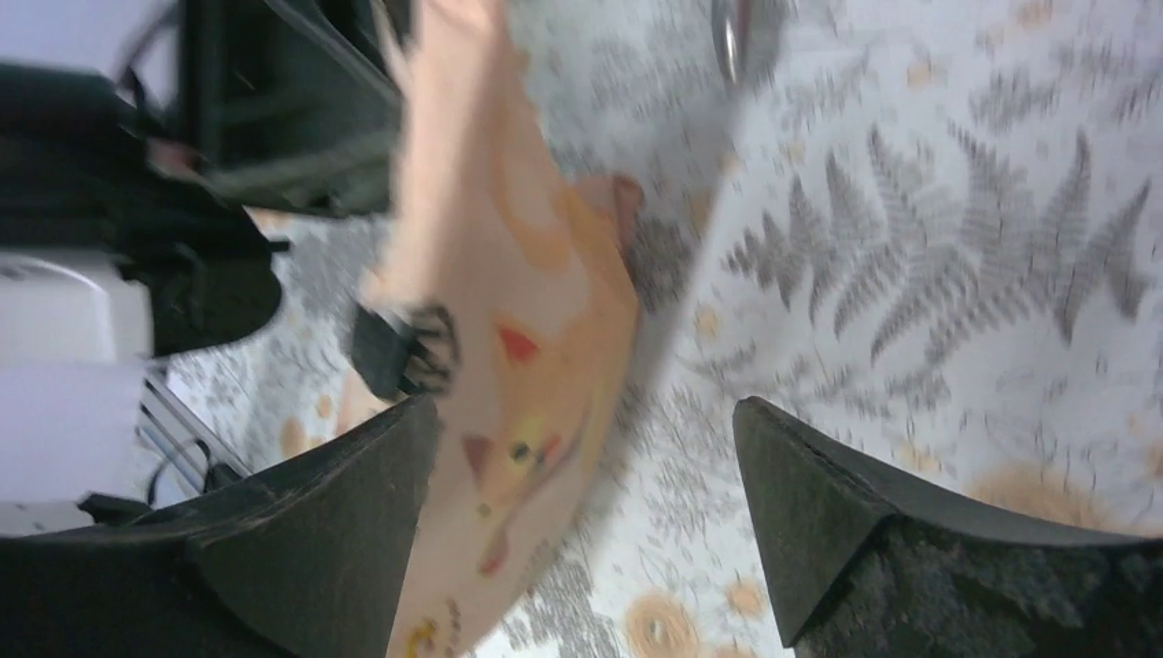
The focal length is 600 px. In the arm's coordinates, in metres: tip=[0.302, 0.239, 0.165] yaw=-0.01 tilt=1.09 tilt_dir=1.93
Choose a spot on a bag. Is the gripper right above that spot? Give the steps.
Bag: pixel (498, 280)
Going straight down, the gripper lands at: (777, 402)
Error right in the image ≈ -0.031 m
Error up in the image ≈ 0.037 m
Image right, in the arm's axes = (cos(yaw), sin(yaw)) = (cos(-0.01), sin(-0.01)) = (1.000, -0.010)
Image up, in the arm's axes = (-sin(yaw), cos(yaw)) = (0.010, 1.000)
Move = error right * image right + error up * image up = -0.031 * (1.000, -0.010) + 0.037 * (0.010, 1.000) = (-0.031, 0.037) m
New position = tip + move = (0.302, 0.239) + (-0.031, 0.037) = (0.271, 0.276) m
Distance to move = sqrt((-0.031)^2 + 0.037^2) = 0.048 m
Lined up (within 0.02 m)? 0.048 >= 0.02, so no
